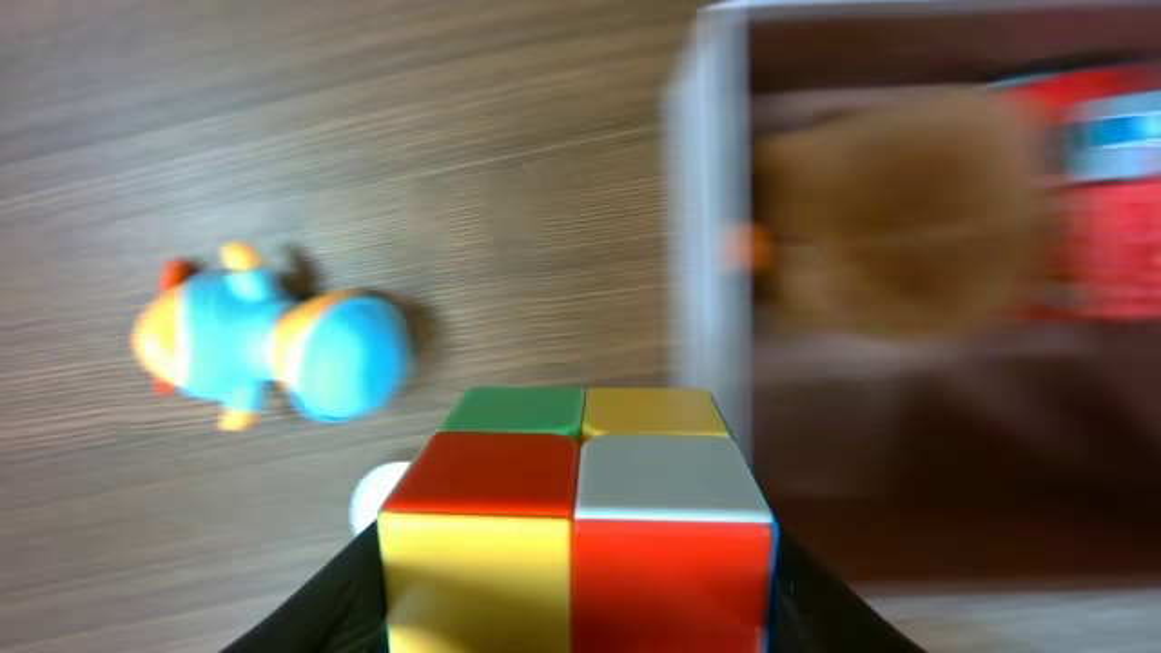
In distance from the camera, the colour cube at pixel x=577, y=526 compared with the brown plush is closer.
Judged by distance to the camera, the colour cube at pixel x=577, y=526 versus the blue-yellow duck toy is closer.
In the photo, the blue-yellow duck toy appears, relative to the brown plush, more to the left.
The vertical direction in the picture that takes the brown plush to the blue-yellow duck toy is down.
